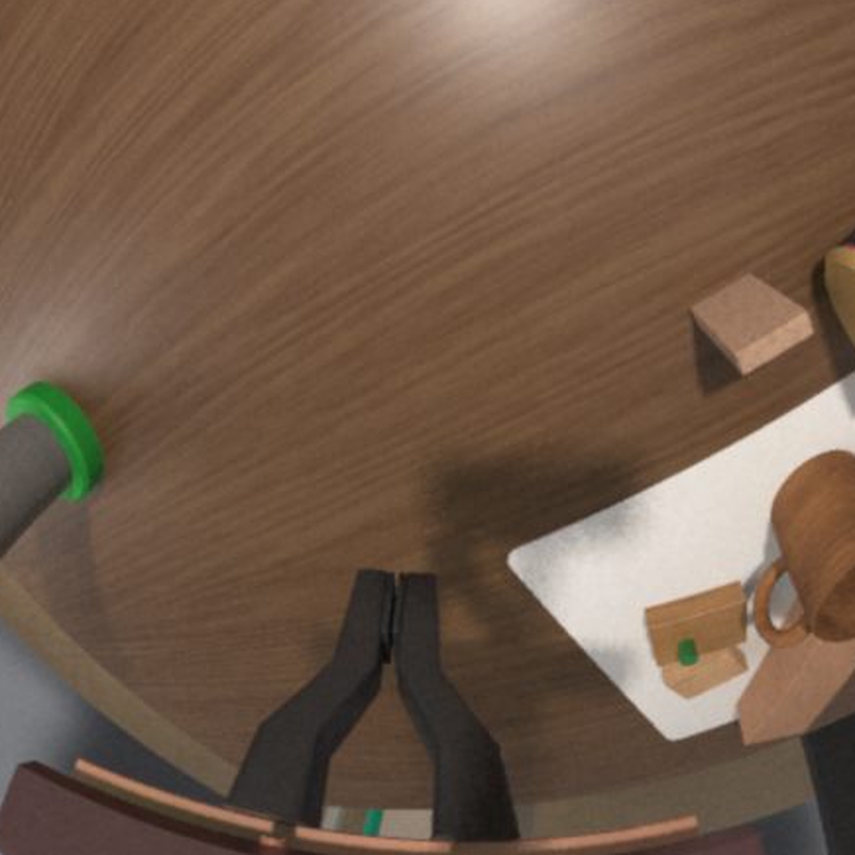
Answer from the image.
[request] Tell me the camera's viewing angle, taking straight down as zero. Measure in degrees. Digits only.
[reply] 33
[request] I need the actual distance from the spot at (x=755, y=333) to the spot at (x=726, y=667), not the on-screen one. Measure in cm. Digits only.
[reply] 26
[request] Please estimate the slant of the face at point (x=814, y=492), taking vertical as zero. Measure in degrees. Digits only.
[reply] 5
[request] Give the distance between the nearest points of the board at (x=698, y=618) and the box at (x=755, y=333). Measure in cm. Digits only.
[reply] 17
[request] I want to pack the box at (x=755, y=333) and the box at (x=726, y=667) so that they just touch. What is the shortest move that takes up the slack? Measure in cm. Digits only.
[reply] 23
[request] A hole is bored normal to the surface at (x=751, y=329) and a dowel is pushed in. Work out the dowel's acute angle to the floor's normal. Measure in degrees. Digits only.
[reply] 90
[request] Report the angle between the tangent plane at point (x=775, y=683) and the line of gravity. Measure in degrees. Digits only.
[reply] 1
